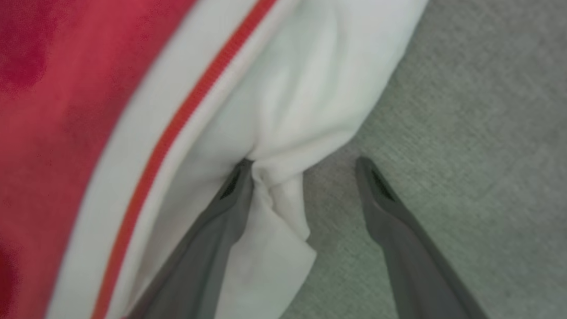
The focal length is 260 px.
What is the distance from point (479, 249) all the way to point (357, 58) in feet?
0.300

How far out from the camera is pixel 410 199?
91mm

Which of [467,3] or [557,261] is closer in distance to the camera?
[467,3]

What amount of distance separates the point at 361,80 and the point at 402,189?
0.139 feet

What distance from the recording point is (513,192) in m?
0.090

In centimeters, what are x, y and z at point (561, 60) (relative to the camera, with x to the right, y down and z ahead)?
(9.6, -3.4, 7.6)

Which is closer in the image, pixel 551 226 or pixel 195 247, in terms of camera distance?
pixel 195 247

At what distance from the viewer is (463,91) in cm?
7.9

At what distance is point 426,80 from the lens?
7.9 cm

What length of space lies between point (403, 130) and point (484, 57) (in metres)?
0.035

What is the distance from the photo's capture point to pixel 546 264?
0.099 m

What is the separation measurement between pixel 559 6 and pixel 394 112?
6.6 cm

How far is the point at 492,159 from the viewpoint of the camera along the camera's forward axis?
86 millimetres

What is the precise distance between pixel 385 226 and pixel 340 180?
22mm

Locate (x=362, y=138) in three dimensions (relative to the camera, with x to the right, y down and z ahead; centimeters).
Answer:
(2.7, -0.7, 8.5)

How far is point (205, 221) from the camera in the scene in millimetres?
79

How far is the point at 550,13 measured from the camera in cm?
7.2

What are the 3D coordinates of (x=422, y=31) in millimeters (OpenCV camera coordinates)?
(44, -40, 75)

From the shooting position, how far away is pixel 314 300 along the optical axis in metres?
0.107

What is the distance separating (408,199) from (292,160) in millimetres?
46

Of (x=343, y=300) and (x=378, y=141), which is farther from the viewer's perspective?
(x=343, y=300)
